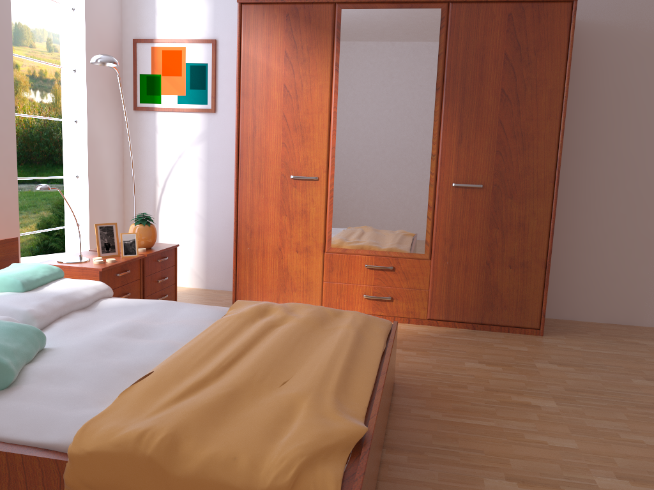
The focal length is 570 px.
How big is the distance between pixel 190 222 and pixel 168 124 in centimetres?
75

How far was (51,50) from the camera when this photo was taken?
5.48 metres

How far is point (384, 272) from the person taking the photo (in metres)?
3.64

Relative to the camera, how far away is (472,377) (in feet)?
9.09

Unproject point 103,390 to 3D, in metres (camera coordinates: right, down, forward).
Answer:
(-0.68, 0.44, 1.72)

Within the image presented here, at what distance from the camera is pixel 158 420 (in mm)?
1445

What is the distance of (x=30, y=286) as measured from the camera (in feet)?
8.18

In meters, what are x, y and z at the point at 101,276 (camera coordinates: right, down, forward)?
(-1.15, 0.16, 2.90)

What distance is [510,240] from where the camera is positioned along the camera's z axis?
3.46 m

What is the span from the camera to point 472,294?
355 cm

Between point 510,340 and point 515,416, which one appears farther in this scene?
point 510,340

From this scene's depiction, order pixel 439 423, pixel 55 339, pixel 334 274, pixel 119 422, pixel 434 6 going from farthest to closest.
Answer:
pixel 334 274
pixel 434 6
pixel 439 423
pixel 55 339
pixel 119 422

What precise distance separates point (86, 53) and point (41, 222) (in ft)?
7.93

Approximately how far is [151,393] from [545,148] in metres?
2.68

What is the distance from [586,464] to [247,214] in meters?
2.46

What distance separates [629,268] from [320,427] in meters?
3.11

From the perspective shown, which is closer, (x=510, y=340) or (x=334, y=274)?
(x=510, y=340)

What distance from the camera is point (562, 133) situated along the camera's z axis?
131 inches

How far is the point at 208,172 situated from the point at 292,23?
129 centimetres

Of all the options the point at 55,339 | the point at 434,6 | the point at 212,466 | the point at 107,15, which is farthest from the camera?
the point at 107,15

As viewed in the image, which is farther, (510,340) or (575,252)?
(575,252)

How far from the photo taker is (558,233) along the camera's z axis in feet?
12.6

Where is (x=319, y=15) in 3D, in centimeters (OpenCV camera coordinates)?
(-5, -141, 348)
